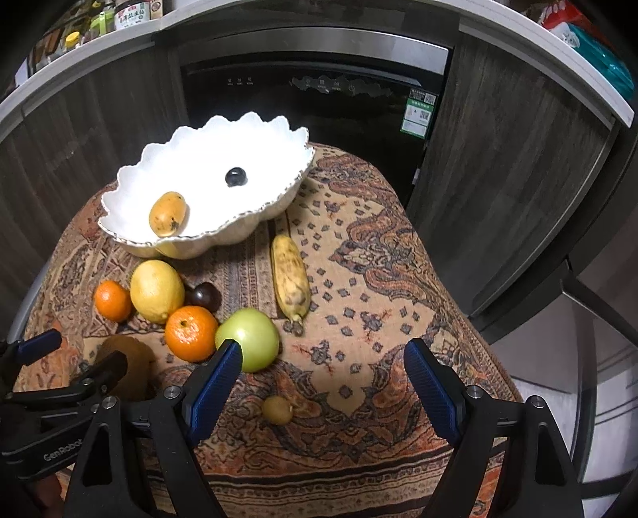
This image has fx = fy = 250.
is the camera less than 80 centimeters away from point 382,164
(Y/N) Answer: Y.
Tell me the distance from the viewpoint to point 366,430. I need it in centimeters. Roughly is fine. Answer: Approximately 16 centimeters.
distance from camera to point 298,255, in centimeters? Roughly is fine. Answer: That's 23 centimeters.
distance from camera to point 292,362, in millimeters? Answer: Maybe 190 millimeters.
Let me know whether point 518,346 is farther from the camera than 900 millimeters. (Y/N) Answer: N.
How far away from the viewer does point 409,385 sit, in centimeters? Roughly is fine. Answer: Approximately 18 centimeters.
